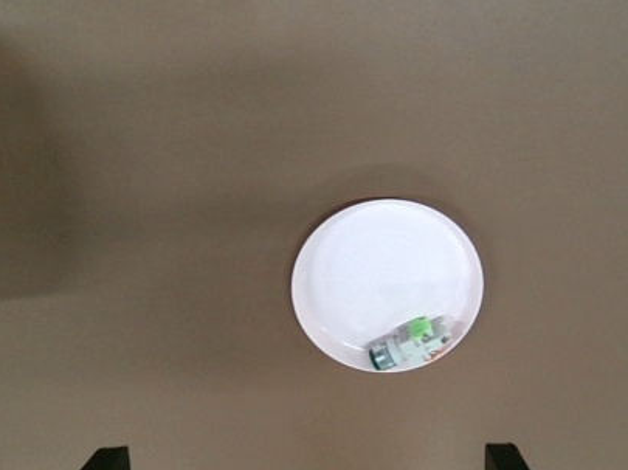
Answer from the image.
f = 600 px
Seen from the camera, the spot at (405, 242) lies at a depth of 0.57 m.
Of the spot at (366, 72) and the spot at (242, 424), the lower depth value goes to the spot at (366, 72).
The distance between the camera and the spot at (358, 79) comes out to 0.53 m.
